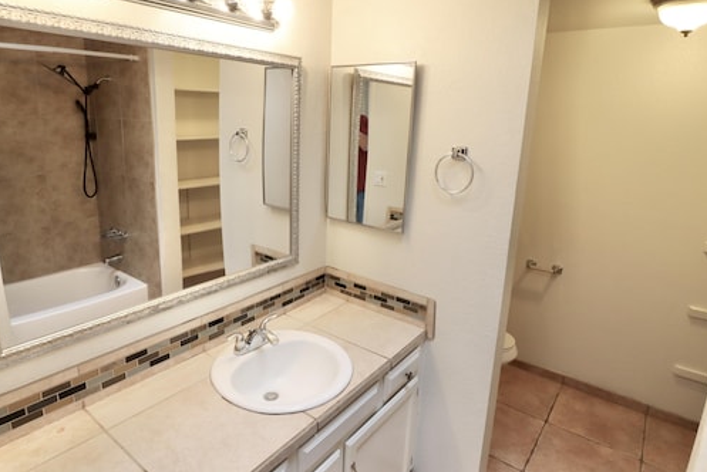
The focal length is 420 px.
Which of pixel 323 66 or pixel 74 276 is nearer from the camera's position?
pixel 74 276

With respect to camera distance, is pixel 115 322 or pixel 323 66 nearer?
pixel 115 322

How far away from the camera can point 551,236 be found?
2.71 meters

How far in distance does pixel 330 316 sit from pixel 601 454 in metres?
1.65

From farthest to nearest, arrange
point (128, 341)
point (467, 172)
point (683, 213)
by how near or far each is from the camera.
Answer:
point (683, 213), point (467, 172), point (128, 341)

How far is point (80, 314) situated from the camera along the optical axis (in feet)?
3.96

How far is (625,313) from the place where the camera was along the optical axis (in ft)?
8.38

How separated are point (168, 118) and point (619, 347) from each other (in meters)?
2.74

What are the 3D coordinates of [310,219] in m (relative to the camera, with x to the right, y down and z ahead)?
(-0.20, -0.08, 1.94)

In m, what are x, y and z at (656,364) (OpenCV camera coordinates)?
(1.74, 0.74, 2.52)

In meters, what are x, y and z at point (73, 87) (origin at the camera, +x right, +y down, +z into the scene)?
(-0.78, -0.41, 1.14)

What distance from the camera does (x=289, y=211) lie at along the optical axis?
6.00 feet

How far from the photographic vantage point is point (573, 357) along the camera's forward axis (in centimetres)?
279

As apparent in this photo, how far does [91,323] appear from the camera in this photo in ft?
3.95

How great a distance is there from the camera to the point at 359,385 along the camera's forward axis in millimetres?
1406

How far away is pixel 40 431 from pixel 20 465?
0.37 feet

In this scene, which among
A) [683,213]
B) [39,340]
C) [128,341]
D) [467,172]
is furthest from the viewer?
[683,213]

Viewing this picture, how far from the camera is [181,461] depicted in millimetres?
1059

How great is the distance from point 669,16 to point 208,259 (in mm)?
2019

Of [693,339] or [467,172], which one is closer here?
[467,172]

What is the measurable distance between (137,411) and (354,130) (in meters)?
1.30

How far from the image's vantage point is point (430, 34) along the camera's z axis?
1.57 m

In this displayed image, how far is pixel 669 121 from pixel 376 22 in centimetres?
167
